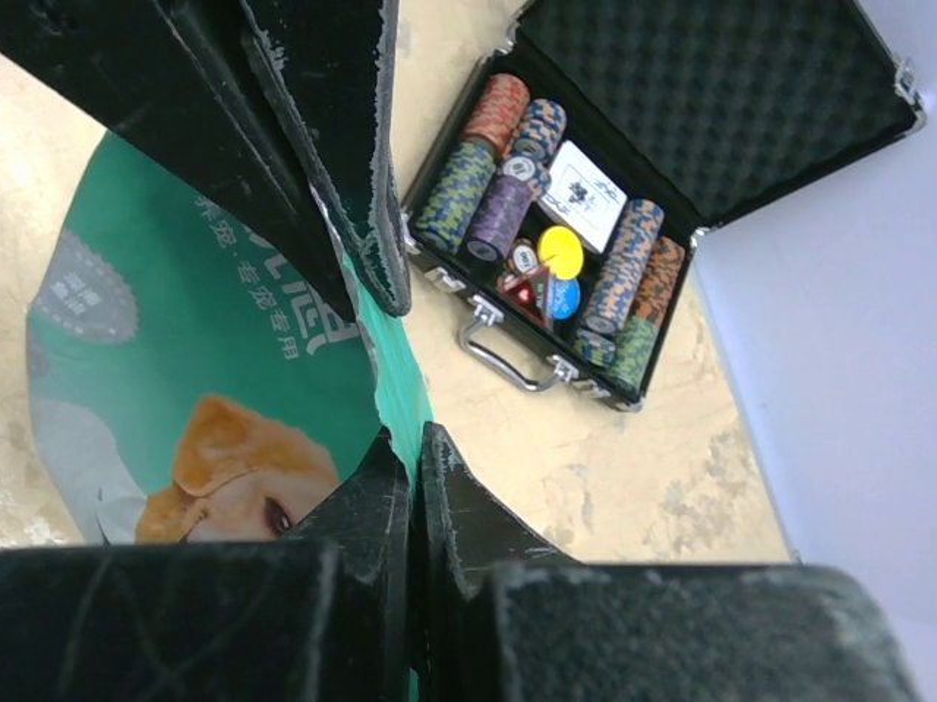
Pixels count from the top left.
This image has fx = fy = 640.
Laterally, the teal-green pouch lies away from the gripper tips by 6 cm to the left.
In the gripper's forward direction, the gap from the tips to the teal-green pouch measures 3 cm.
